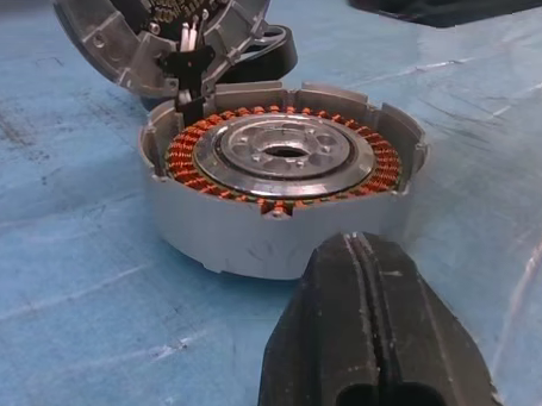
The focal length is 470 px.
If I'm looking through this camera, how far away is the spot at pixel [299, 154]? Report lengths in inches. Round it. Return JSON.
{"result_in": 6}

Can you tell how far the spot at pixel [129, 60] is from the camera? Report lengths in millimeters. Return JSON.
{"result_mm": 155}

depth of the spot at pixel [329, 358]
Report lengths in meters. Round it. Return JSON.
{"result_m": 0.06}

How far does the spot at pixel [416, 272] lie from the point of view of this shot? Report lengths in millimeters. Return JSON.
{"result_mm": 79}

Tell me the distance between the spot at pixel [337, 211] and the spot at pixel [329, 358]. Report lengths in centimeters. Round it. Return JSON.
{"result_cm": 7}

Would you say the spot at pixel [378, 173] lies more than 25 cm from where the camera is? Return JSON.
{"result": false}

